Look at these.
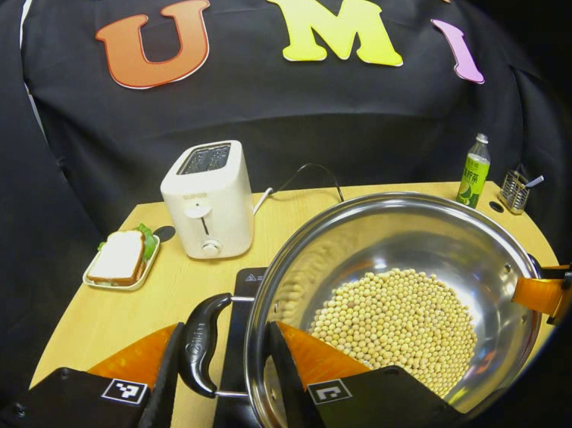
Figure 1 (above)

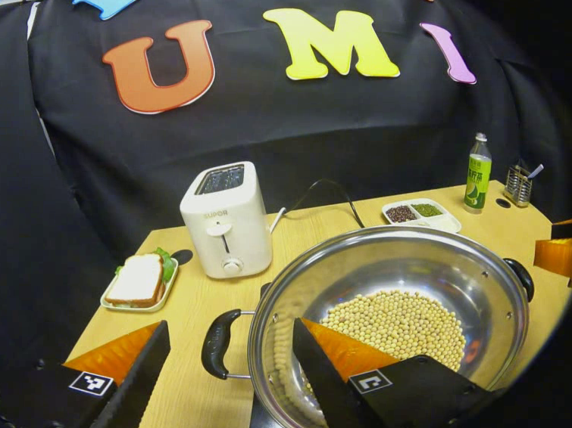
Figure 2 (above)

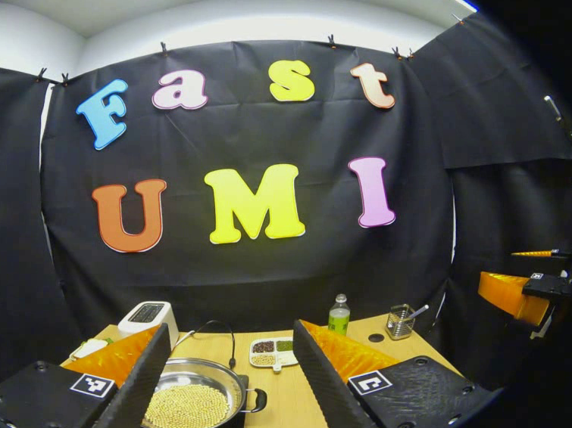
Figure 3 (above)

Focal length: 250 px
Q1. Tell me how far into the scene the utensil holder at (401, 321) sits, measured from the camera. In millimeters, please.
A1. 590 millimetres.

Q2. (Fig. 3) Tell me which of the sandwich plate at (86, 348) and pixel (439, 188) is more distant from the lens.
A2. Pixel (439, 188).

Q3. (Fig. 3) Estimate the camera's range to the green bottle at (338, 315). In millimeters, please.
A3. 581 millimetres.

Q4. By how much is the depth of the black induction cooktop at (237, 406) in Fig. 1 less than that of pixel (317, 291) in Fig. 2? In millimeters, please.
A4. 92 millimetres.

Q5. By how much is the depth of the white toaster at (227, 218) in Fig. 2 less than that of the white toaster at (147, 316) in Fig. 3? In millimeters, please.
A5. 216 millimetres.

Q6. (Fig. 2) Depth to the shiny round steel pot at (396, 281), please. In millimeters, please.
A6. 257 millimetres.

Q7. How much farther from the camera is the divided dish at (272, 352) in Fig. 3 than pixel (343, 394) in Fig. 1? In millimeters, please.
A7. 526 millimetres.

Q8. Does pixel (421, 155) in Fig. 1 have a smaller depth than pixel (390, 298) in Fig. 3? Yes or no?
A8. Yes.

